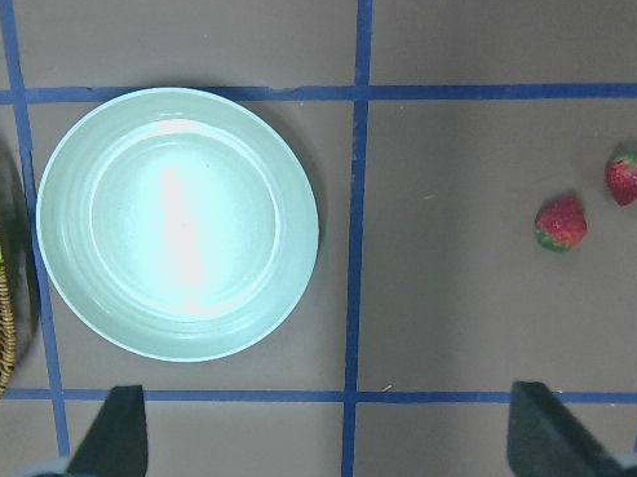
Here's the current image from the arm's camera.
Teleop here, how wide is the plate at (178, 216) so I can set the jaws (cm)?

19.5 centimeters.

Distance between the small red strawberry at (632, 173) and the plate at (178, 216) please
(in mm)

311 millimeters.

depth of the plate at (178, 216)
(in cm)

43.5 centimeters.

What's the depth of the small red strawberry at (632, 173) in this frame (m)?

0.403 meters.

